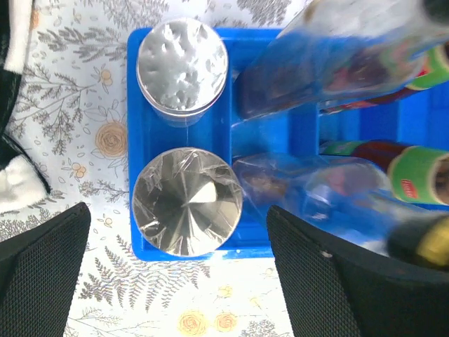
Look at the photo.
I need to know whether the blue tray at (414, 119) is less than 50 centimetres from the hand's fingertips.
=> Yes.
What is the Euclidean distance from the gripper fingertips to the bottle at (433, 175)? Use centimetres.
=> 16.2 centimetres, roughly.
